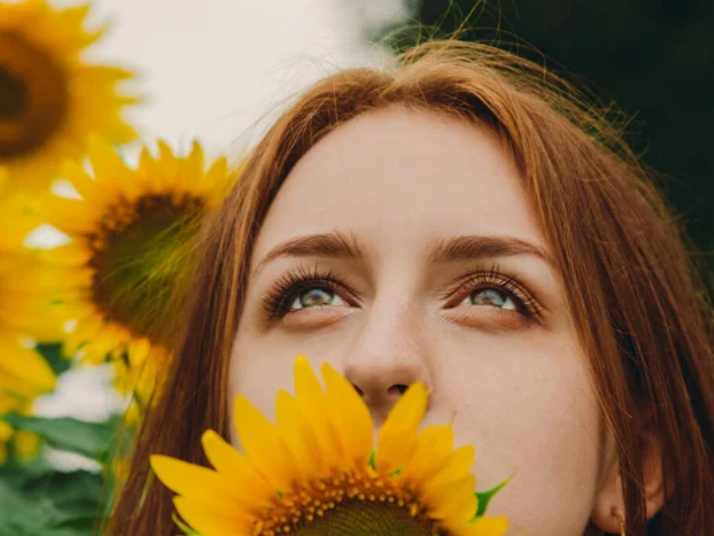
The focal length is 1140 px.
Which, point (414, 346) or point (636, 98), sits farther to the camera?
point (636, 98)

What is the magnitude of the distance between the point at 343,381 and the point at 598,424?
0.68 m

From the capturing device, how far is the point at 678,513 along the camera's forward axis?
1939 millimetres

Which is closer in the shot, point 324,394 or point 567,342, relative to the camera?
point 324,394

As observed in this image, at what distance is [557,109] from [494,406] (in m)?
0.97

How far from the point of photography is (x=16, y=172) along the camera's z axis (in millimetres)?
2771

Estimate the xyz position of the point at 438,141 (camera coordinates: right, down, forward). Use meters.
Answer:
(0.13, -0.21, 1.88)

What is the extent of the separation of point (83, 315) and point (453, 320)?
92 cm

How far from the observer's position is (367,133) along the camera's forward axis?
1957 millimetres

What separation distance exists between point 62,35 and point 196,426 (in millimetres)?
1222

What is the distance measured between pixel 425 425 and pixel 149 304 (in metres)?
1.01

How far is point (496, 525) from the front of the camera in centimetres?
114

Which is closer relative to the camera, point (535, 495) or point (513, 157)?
point (535, 495)

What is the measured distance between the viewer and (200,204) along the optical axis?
238cm

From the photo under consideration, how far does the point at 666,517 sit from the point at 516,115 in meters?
0.73

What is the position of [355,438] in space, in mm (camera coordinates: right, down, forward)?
(-1, 174, 1168)

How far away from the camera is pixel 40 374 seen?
231 centimetres

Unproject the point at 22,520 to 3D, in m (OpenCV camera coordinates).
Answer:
(-0.58, 0.44, 1.99)

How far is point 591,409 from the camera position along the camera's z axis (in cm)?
170

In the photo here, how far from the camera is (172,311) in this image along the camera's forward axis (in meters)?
2.32

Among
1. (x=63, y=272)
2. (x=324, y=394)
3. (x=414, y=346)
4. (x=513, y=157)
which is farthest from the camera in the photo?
(x=63, y=272)

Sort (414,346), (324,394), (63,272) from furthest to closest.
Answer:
1. (63,272)
2. (414,346)
3. (324,394)

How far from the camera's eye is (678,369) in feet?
6.48
